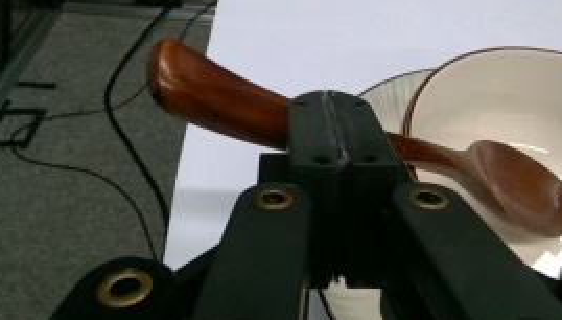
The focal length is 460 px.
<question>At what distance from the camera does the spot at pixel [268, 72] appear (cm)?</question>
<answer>About 26 cm.</answer>
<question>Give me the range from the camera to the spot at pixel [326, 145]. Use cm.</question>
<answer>It's 9 cm away.</answer>
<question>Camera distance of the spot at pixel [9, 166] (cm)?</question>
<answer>About 100 cm from the camera.</answer>
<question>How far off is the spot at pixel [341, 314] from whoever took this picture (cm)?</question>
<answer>Roughly 15 cm.</answer>
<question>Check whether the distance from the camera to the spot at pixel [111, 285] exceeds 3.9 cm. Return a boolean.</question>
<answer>true</answer>
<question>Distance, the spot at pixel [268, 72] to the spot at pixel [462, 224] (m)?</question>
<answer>About 0.20 m.</answer>
